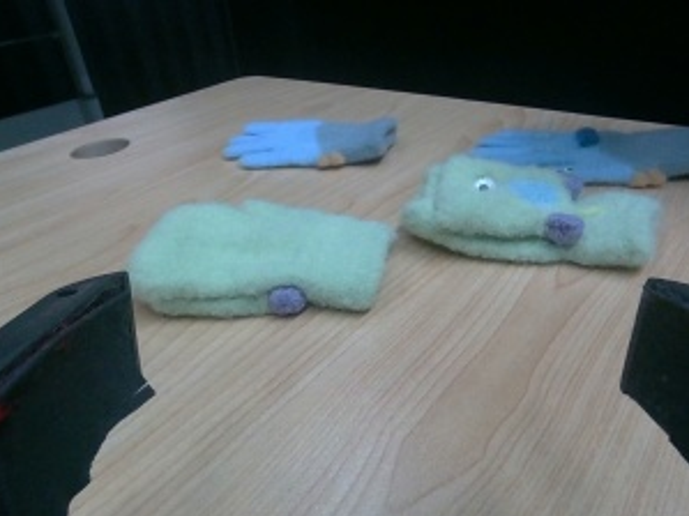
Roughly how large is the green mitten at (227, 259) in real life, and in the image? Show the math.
True size ≈ 11.1 cm
Opposite edges: (129, 263), (385, 253)
Apparent size = √((385 − 129)² + (263 − 253)²) = 256 px
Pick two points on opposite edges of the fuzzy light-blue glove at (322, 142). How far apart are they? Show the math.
True size ≈ 12.8 cm
Opposite edges: (226, 145), (392, 141)
Apparent size = √((392 − 226)² + (145 − 141)²) = 166 px
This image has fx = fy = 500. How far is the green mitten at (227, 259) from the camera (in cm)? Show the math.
Distance from the camera = focal length × true size / apparent size = 500 × 11.1 / 256 = 21.7 cm
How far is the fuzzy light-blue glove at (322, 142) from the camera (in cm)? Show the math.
Distance from the camera = focal length × true size / apparent size = 500 × 12.8 / 166 = 38.6 cm
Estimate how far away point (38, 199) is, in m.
0.35
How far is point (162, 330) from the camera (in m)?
0.21
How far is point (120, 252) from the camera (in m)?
0.27
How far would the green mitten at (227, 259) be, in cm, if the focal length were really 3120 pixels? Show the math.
Distance from the camera = focal length × true size / apparent size = 3120 × 11.1 / 256 = 135.3 cm
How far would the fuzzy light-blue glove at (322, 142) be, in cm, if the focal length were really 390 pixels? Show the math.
Distance from the camera = focal length × true size / apparent size = 390 × 12.8 / 166 = 30.1 cm
